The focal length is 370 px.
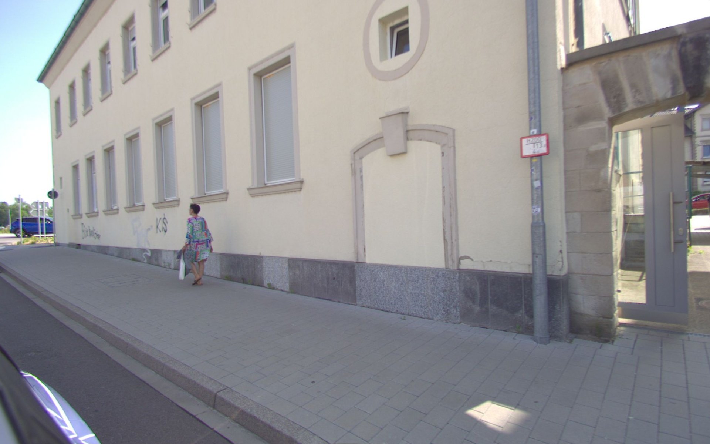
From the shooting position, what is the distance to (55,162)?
1902 cm

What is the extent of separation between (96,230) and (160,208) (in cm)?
636

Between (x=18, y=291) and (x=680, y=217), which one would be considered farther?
(x=18, y=291)

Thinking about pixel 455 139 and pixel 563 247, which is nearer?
pixel 563 247

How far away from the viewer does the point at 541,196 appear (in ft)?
11.9

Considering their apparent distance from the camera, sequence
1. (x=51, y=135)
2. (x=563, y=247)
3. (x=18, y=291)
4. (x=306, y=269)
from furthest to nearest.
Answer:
(x=51, y=135) > (x=18, y=291) > (x=306, y=269) > (x=563, y=247)

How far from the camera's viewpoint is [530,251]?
12.7 ft

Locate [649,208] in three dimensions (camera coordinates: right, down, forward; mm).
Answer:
(3209, -132, 3946)

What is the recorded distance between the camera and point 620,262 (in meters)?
3.56

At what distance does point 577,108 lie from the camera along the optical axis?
372 cm

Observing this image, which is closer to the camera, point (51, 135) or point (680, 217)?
point (680, 217)

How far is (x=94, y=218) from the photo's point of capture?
14637mm

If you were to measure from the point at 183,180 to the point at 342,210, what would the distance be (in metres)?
5.53

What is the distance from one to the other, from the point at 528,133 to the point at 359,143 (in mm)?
2339

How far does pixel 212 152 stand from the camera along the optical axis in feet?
28.3

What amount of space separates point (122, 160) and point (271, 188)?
827cm

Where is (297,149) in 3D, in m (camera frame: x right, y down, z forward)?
(-0.90, -1.19, 6.32)

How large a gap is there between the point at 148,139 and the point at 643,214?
11.4 meters

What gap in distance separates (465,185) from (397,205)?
976 mm

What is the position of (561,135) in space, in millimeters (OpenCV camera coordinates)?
(2108, -818, 3662)

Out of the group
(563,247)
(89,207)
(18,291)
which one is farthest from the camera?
(89,207)

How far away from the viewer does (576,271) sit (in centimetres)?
376

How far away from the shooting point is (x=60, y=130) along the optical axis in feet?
61.9
